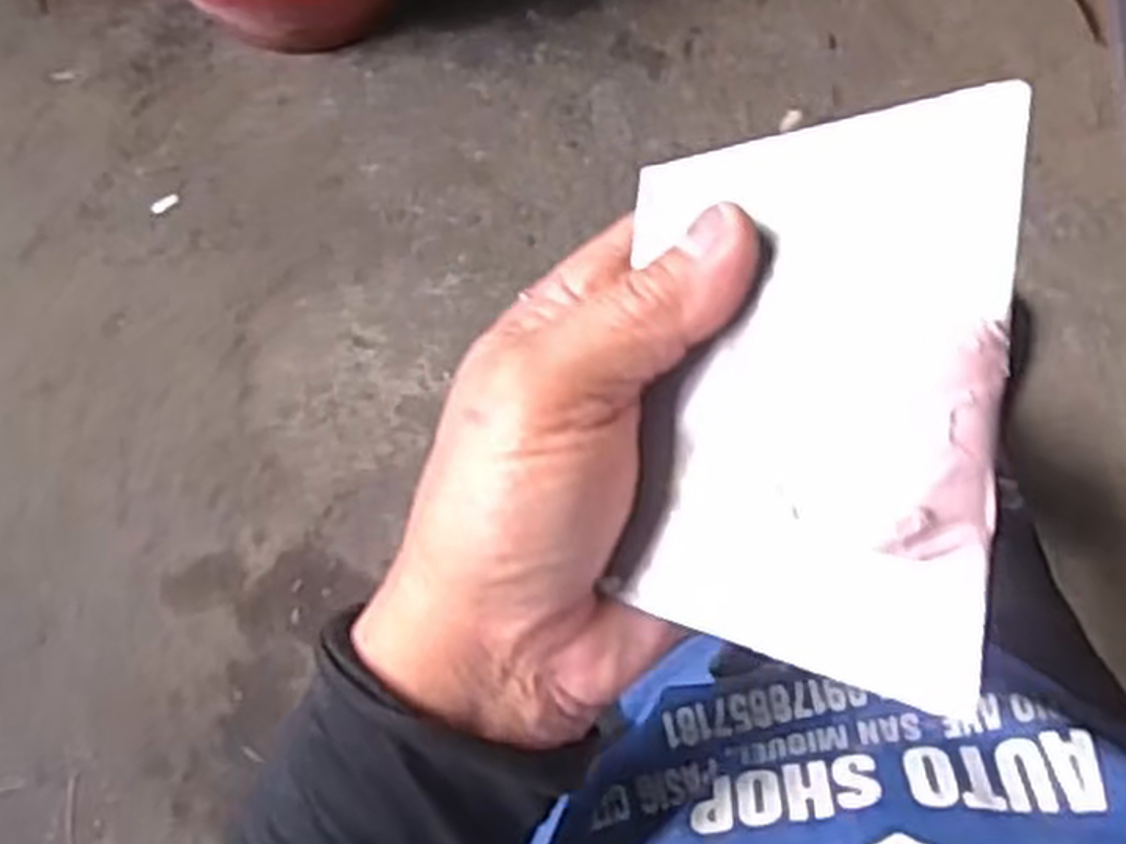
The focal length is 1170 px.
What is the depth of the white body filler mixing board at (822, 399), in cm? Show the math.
Edge pixels: (990, 82), (937, 717)
True size: about 13.4 cm
Size in pixels = sqrt((990 - 937)^2 + (717 - 82)^2) = 637 px
Depth = focal length * true size / size in pixels = 1170 * 13.4 / 637 = 24.6 cm
